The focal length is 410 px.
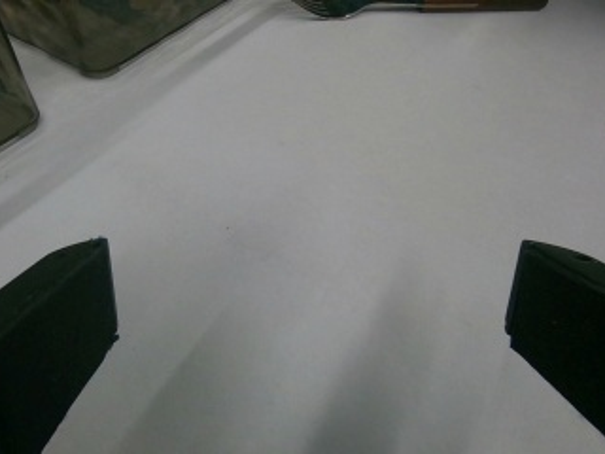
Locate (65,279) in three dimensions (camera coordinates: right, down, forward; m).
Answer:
(-0.040, 0.009, 0.067)

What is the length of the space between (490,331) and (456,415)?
33 mm

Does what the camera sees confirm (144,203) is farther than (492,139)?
No

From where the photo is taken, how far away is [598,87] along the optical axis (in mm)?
250

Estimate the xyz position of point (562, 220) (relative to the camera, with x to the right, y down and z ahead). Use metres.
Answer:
(0.110, -0.003, 0.181)

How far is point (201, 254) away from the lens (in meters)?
0.143

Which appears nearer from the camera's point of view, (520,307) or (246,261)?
(520,307)

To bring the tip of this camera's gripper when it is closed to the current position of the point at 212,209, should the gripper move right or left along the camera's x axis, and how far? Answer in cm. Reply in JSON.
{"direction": "left", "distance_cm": 3.6}

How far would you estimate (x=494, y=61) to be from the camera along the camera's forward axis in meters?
0.251

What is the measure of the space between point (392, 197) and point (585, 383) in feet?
0.359

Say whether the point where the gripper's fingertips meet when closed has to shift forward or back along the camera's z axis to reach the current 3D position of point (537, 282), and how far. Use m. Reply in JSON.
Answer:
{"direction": "back", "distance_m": 0.034}

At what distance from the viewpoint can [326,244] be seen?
0.154m

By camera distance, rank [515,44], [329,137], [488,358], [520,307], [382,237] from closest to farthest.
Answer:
[520,307]
[488,358]
[382,237]
[329,137]
[515,44]

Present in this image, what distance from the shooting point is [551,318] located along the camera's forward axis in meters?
0.077

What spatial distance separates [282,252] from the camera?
149 millimetres

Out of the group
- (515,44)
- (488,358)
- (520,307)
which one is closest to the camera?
(520,307)

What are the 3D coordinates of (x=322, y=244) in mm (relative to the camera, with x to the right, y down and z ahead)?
(7, 7, 154)

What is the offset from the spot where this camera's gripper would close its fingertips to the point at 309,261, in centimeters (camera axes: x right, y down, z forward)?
(0.1, 0.5, 3.4)

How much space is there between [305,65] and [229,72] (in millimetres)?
41

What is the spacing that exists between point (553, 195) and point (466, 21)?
148 millimetres

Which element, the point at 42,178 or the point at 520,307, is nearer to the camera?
the point at 520,307

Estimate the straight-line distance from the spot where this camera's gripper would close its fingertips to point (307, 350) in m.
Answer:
0.035

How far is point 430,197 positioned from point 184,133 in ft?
0.358

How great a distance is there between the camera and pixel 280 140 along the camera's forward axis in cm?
18.3

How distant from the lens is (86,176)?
0.508ft

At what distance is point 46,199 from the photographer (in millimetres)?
146

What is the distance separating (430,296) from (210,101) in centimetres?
12.9
